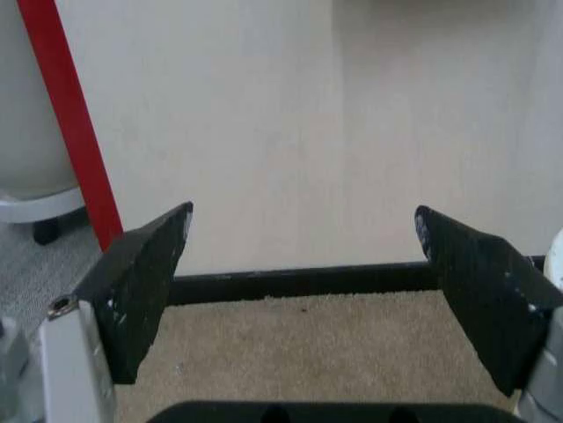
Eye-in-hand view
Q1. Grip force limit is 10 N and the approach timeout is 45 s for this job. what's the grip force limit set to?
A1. 10 N

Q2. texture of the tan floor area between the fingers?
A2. speckled, carpet-like

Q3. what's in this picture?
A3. Two dark gripper fingers face a pale upright panel with a black strip along its bottom, above a carpeted floor, with a red strip on the left.

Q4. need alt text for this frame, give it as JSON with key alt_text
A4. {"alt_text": "Gripper view of a pale panel with a black bottom edge, tan carpet below and a red strip at left"}

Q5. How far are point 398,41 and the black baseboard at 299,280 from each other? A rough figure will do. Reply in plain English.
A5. 357 millimetres

